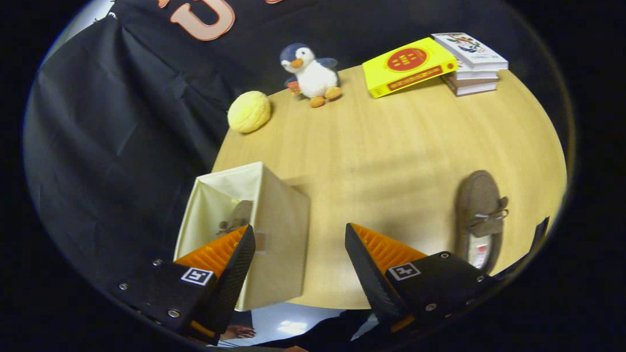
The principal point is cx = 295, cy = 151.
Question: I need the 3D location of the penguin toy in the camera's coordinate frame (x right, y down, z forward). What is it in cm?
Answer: (4.3, -25.0, 49.8)

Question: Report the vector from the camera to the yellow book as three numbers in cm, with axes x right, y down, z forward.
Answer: (28.6, -24.9, 37.3)

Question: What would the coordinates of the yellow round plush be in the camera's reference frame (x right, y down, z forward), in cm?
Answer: (-15.0, -14.3, 57.4)

